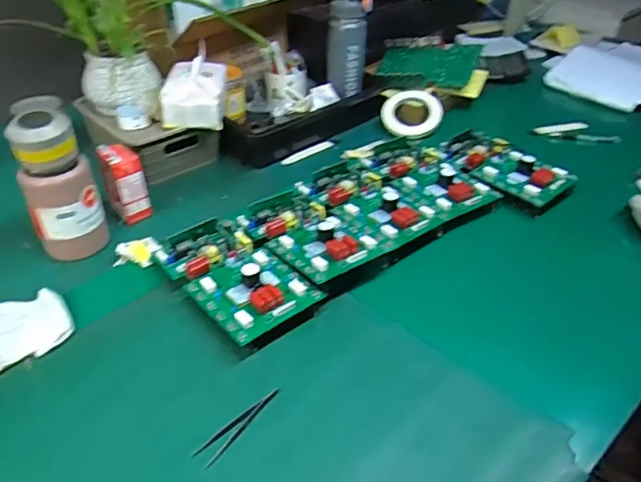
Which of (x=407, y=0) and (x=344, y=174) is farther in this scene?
(x=407, y=0)

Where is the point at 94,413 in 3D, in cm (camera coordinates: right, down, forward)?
(-24.0, 18.3, 57.2)

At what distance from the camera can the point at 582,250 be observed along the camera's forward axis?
882 mm

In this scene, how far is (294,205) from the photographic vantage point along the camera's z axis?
809mm

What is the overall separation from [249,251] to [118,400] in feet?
0.807

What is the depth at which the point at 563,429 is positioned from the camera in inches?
22.17

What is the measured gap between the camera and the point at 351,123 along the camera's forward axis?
1.080 metres

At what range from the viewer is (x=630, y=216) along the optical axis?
2.736 ft

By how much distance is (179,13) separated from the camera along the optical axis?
3.679 ft

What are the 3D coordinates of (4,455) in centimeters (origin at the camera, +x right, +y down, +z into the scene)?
(-31.2, 21.1, 53.2)

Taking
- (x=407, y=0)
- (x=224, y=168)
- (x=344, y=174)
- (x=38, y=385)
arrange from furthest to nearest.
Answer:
(x=407, y=0)
(x=224, y=168)
(x=344, y=174)
(x=38, y=385)

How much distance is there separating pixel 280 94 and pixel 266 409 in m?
0.728

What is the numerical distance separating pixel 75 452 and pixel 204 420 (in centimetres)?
12.9

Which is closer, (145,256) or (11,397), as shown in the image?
(11,397)

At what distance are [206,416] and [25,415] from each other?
7.44 inches

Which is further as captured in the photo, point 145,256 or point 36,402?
point 145,256

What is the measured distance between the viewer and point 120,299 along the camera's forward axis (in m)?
0.702

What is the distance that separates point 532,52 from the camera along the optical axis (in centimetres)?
140.5

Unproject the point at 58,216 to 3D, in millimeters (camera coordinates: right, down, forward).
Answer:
(-353, -33, 728)

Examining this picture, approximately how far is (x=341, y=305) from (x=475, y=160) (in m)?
0.388

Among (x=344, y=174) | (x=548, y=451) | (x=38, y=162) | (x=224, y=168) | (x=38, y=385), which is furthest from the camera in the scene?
(x=224, y=168)

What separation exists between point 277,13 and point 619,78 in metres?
0.754

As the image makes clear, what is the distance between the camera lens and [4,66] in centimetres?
110.4
